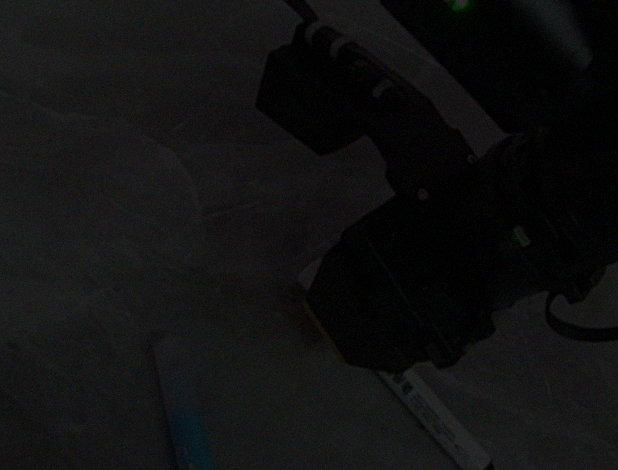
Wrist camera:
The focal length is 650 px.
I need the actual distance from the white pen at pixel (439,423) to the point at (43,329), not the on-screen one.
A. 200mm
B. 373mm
A.
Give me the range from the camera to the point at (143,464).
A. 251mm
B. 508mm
A.
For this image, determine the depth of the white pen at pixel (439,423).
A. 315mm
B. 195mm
A.
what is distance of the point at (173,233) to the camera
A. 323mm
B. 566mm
A.
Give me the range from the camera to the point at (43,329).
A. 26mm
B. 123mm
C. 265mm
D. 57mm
C.
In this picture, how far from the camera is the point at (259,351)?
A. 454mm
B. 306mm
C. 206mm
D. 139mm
B.
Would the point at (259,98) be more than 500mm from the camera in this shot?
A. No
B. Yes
A.
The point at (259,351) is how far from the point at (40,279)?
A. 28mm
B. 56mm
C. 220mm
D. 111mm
D.
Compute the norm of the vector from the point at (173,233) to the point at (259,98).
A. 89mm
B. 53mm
A.
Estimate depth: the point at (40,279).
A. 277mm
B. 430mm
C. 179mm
A.
